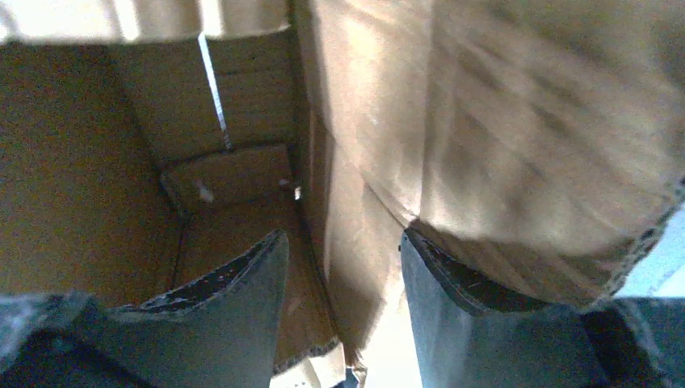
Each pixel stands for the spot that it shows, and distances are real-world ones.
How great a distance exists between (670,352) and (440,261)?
7.3 centimetres

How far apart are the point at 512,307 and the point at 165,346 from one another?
0.204 feet

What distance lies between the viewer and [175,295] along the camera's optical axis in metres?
0.08

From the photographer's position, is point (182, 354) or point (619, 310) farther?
point (182, 354)

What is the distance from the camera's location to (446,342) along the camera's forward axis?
3.23 inches

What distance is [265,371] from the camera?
109 millimetres

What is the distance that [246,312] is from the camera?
8.9 centimetres

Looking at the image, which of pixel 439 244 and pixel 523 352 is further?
pixel 439 244

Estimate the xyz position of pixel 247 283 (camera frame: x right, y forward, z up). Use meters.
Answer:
(-0.026, 0.090, -0.023)

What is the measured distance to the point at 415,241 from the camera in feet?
0.41

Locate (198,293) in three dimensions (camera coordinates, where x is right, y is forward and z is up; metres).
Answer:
(-0.035, 0.082, -0.023)

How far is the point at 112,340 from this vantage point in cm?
4.4

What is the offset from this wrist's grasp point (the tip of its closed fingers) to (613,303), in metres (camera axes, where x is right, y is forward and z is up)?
(0.028, -0.114, 0.007)

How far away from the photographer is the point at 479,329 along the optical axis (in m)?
0.06

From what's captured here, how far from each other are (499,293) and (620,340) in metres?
0.05

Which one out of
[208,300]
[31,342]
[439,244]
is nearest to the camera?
[31,342]

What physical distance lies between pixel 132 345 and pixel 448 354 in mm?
65

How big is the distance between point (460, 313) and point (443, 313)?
0.042ft

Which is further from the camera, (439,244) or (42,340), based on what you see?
(439,244)

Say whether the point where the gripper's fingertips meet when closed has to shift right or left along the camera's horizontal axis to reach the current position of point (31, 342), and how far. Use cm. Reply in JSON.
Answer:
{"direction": "left", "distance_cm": 3.0}

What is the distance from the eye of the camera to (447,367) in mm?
82

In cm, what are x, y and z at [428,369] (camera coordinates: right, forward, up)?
(2.4, 10.0, -5.1)

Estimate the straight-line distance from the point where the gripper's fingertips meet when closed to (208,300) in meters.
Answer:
0.08

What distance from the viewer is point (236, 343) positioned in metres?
0.08

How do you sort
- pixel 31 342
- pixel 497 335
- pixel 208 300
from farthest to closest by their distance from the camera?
pixel 208 300 → pixel 497 335 → pixel 31 342
